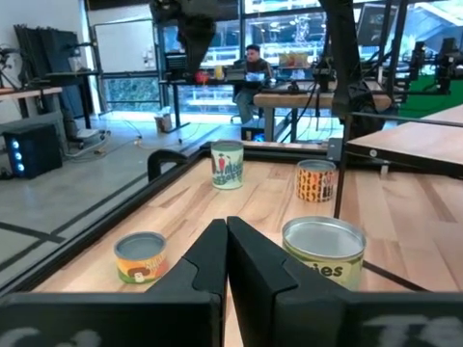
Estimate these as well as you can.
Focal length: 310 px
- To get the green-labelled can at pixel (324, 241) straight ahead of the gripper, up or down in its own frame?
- In the gripper's own frame, pointing straight at the green-labelled can at pixel (324, 241) requires the gripper to move down.
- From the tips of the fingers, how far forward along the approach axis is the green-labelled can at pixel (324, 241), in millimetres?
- Projected onto the approach axis, the distance from the fingertips to the green-labelled can at pixel (324, 241) comes to 130mm.
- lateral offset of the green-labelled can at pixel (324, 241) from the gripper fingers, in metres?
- The left/right displacement of the green-labelled can at pixel (324, 241) relative to the tool tip is 0.097m to the right.
